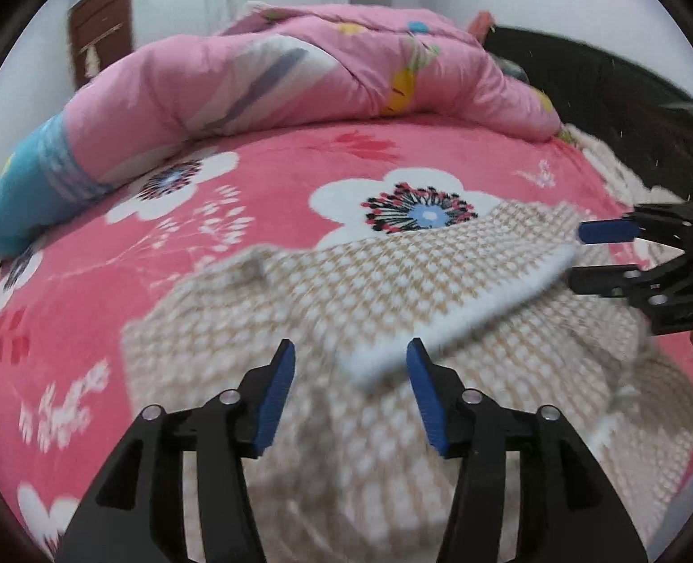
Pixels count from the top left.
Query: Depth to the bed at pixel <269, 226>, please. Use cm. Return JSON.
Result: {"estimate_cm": 27.3}
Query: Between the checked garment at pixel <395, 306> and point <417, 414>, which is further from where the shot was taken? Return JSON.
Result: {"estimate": "checked garment at pixel <395, 306>"}
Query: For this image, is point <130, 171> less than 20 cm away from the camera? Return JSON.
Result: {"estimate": false}
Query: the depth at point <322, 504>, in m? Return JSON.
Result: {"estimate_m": 0.096}
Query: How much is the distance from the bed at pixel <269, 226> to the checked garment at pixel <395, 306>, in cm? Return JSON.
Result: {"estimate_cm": 17.5}
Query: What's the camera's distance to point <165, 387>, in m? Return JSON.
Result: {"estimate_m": 0.118}
